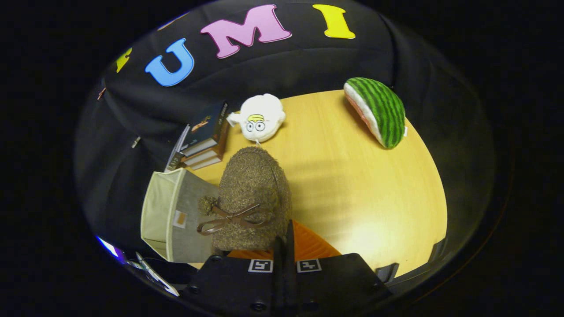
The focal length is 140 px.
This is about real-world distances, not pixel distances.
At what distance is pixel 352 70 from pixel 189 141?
840 mm

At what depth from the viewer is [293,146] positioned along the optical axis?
1.435 feet

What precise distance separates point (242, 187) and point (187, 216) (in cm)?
24.4

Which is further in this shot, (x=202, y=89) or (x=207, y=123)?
(x=202, y=89)

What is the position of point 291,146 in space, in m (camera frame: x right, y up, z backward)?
(0.019, 0.063, -0.440)

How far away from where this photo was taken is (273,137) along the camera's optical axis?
0.49 m

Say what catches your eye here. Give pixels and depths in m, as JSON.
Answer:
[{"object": "box", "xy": [169, 215], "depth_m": 0.204}, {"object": "shoe", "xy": [251, 198], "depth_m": 0.121}, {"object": "table", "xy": [352, 185], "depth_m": 0.317}, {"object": "watermelon-slice toy", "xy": [376, 110], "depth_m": 0.275}, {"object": "white plush", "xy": [260, 117], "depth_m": 0.417}]

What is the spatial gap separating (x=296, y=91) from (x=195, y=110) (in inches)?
23.77

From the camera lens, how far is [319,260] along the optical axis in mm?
64

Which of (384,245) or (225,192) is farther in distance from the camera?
(384,245)

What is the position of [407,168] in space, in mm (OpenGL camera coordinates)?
(328, -14, -287)

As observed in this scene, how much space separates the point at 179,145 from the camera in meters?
0.44

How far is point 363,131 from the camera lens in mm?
395

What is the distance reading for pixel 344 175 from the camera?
0.34 meters

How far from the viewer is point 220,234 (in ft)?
0.34

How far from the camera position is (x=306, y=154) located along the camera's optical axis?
1.333ft

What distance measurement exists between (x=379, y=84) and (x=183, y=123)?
105.9 cm

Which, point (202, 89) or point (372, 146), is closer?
point (372, 146)
